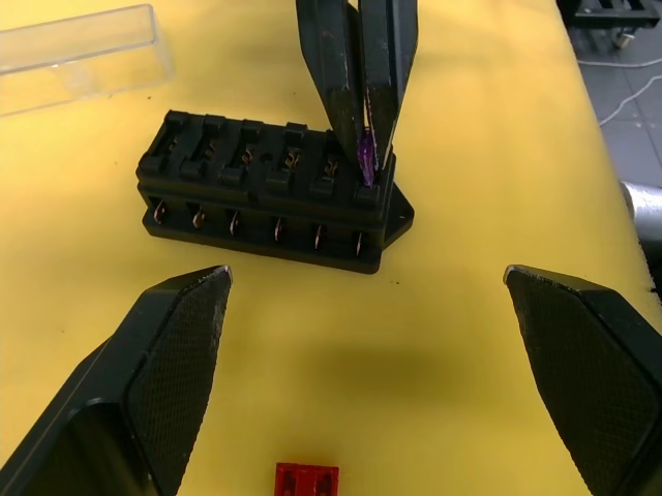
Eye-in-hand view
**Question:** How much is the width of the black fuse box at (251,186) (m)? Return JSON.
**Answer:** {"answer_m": 0.047}

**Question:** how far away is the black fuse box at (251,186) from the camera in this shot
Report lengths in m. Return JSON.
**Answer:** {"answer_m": 0.137}

